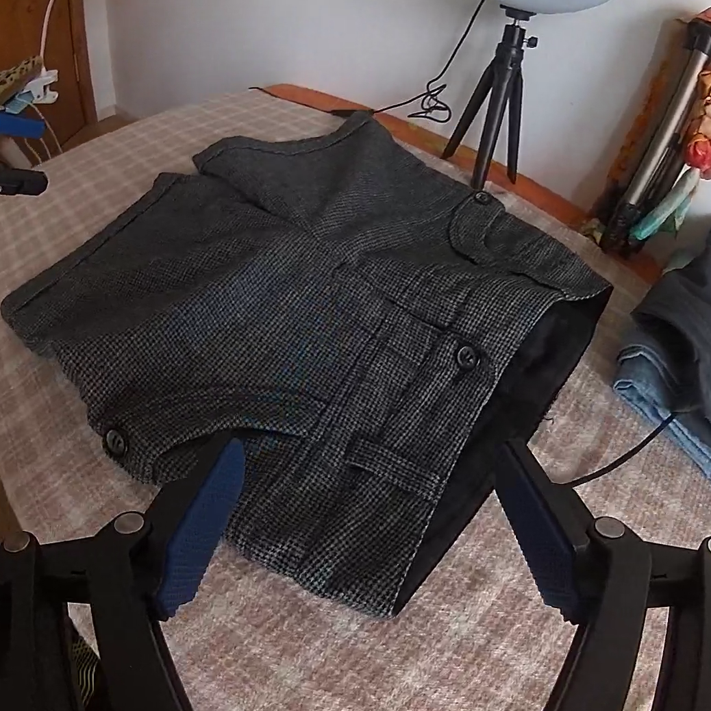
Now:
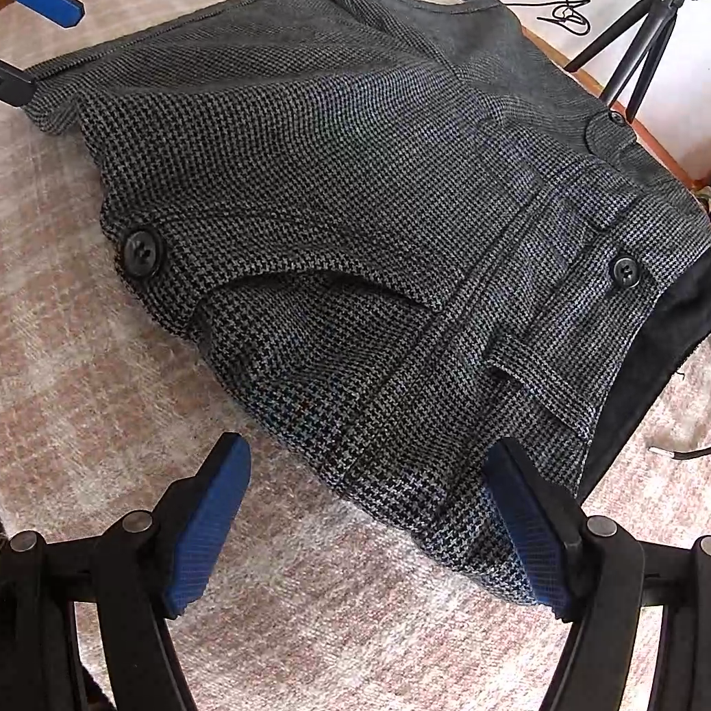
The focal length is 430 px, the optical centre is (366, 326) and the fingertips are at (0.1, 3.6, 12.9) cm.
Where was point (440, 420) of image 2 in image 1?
[308, 508]
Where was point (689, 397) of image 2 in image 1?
[572, 433]
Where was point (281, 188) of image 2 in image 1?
[193, 377]
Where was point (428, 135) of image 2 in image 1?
[292, 300]
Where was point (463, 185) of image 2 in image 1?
[323, 332]
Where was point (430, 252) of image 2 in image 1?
[299, 395]
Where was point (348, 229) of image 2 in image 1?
[240, 394]
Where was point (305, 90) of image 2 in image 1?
[192, 303]
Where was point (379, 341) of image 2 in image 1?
[265, 466]
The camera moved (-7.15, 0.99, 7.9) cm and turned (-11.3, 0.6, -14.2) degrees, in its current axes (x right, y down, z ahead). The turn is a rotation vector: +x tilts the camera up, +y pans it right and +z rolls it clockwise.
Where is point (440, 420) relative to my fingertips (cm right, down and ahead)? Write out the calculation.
Same point in image 1: (308, 508)
Lens distortion: too large to triangulate
Estimated depth ≈ 13.0 cm
Right of the camera = (x − centre x) × depth / focal length = (440 − 366) × 13.0 / 430 = 2.2 cm
Down from the camera = (y − centre y) × depth / focal length = (420 − 326) × 13.0 / 430 = 2.8 cm
From the fingertips = (right, down, depth) − fingertips = (2.2, 2.8, 13.0) − (0.1, 3.6, 12.9) = (2.1, -0.8, 0.1) cm
Would closing now pinch that exact spot? maybe
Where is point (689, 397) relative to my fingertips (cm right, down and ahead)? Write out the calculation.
Same point in image 1: (572, 433)
Lens distortion: too large to triangulate
Estimated depth ≈ 20.4 cm
Right of the camera ≈ 19.6 cm
Down from the camera ≈ 4.3 cm
From the fingertips = (right, down, depth) − fingertips = (19.6, 4.3, 20.4) − (0.1, 3.6, 12.9) = (19.5, 0.7, 7.5) cm
Would closing now pinch that exact spot? no
